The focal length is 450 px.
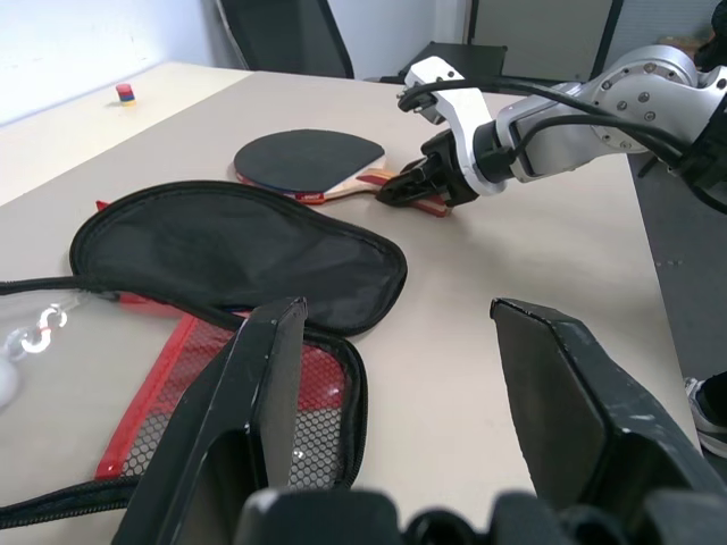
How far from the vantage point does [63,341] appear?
291mm

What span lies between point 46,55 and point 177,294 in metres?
0.634

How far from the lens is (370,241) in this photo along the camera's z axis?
1.206 ft

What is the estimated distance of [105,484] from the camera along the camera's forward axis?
197mm

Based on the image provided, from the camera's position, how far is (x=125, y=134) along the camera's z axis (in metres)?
0.590

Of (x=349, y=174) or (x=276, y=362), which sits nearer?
(x=276, y=362)

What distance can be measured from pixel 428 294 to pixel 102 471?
22.6cm

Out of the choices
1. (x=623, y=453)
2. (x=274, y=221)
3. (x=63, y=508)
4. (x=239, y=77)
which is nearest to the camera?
(x=623, y=453)

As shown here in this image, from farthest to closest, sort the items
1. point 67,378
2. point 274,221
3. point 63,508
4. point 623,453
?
point 274,221 → point 67,378 → point 63,508 → point 623,453

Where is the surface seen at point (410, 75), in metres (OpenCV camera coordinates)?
(0.037, -0.158, 0.351)

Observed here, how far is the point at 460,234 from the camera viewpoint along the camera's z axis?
39.2cm

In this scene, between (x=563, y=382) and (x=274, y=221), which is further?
(x=274, y=221)

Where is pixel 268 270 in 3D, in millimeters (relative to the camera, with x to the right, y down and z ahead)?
(-72, -3, 339)

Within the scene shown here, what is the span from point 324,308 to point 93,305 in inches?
6.55

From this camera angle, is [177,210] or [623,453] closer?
[623,453]

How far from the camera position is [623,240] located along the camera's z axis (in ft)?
1.269

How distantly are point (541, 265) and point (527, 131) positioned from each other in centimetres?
10.7

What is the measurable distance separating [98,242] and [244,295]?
0.483 feet

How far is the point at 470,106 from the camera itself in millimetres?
346

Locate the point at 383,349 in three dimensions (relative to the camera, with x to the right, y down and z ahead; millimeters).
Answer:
(13, 48, 289)

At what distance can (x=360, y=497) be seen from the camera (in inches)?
2.31

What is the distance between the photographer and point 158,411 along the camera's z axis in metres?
0.232
